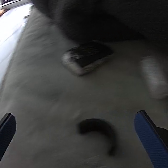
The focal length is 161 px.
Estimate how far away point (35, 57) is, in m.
0.309
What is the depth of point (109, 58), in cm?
26.5
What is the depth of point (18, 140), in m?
0.181
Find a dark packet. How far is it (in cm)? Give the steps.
Position in the image: (88, 56)
Edge pixels: (67, 68), (104, 44)
Size in the image = sqrt((104 - 67)**2 + (68 - 44)**2) = 44 px
True size ~ 7.5 cm
Distance from the camera = focal length * true size / size in the image = 161 * 7.5 / 44 = 27.4 cm
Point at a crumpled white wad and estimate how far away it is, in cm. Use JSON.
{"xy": [155, 80], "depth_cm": 18.4}
